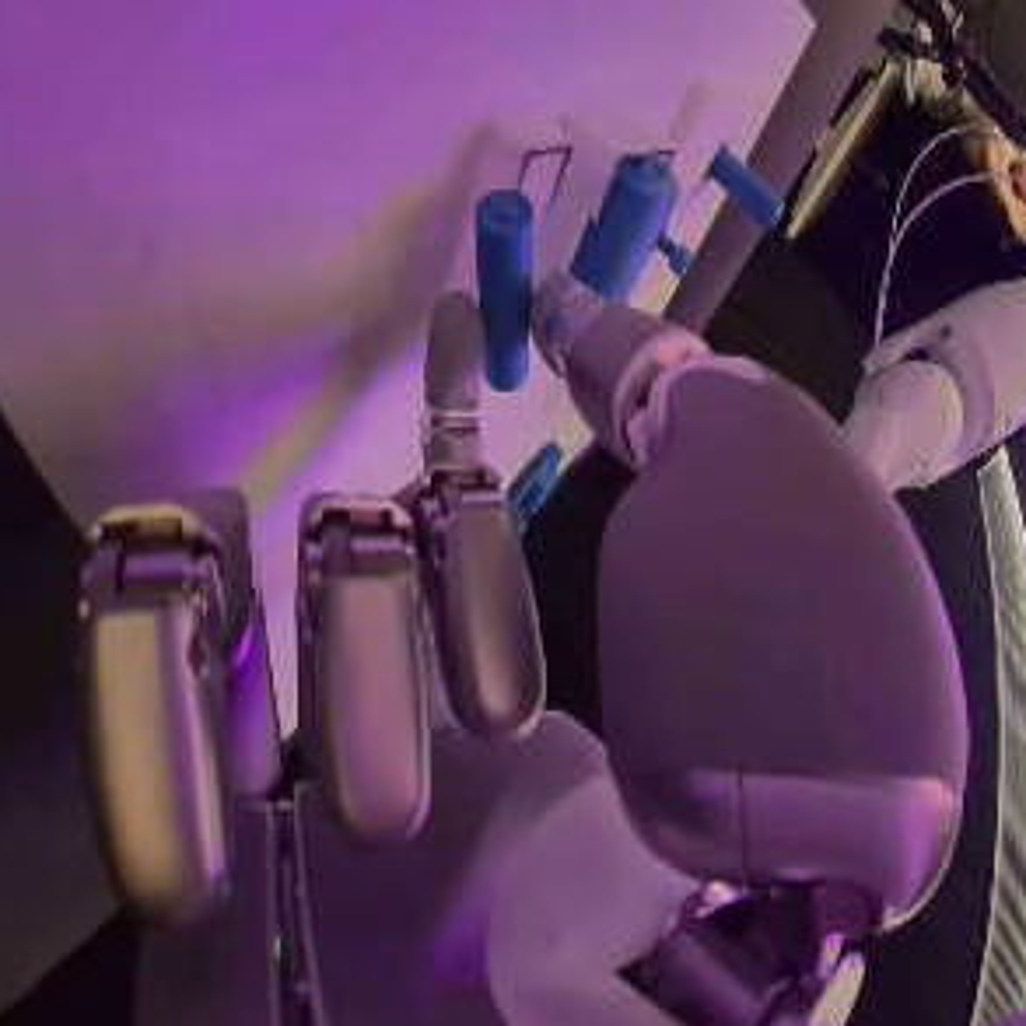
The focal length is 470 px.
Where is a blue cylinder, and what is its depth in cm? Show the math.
Position in the image: (635, 204)
Edge pixels: (599, 209), (658, 240)
Size in pixels = sqrt((658 - 599)^2 + (240 - 209)^2) = 67 px
True size ≈ 2.1 cm
Depth = focal length * true size / size in pixels = 470 * 2.1 / 67 = 14.7 cm
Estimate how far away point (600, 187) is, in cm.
13.5
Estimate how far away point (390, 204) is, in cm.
10.0
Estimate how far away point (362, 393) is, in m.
0.135
